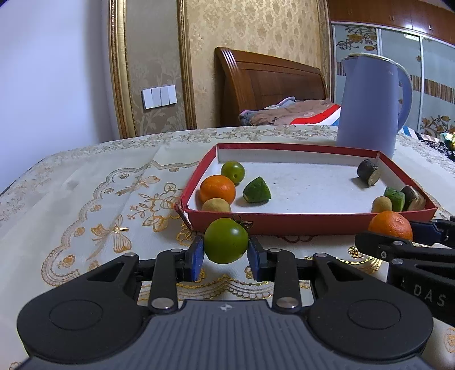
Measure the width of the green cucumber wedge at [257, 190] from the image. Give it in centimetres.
3 centimetres.
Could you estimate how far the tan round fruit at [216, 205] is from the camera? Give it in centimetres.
22 centimetres.
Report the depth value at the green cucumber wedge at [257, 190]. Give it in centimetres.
25 centimetres.
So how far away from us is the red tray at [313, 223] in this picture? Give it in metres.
0.19 metres.
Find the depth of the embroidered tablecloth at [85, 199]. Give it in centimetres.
29 centimetres.
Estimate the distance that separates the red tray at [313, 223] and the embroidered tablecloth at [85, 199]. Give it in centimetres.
33 centimetres.
